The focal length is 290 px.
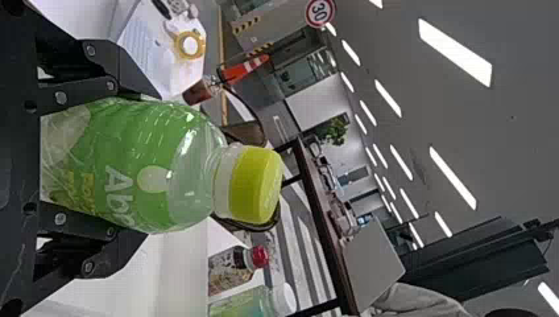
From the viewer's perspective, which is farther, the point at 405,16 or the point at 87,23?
the point at 405,16

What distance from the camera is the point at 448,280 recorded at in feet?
5.006

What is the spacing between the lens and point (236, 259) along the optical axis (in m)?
0.486

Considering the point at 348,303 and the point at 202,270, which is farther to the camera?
the point at 348,303

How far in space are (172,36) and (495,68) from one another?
280.2 centimetres

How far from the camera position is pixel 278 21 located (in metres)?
7.606

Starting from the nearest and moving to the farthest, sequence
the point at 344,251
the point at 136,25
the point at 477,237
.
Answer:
the point at 136,25 → the point at 344,251 → the point at 477,237

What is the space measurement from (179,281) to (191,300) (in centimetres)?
3.9

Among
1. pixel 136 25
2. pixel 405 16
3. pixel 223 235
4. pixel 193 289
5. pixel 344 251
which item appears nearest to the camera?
pixel 193 289

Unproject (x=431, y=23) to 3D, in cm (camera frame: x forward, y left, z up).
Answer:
(324.3, -174.2, 154.0)

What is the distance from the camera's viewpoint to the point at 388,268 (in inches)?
40.95

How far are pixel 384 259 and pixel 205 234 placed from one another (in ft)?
2.814

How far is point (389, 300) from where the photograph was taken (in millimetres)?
1433

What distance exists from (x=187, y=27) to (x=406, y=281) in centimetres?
183.8

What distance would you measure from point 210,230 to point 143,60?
0.604m

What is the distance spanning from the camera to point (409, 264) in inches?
65.45

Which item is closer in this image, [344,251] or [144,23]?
[144,23]

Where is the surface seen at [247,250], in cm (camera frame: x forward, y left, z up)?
(50.3, 5.7, -16.4)

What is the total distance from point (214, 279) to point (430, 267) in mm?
1481

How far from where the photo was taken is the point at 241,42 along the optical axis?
307.62 inches

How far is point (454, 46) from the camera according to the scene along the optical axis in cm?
296.6

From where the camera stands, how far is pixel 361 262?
1178 millimetres

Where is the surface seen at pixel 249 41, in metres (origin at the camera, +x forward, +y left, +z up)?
(7.830, 0.825, 3.185)
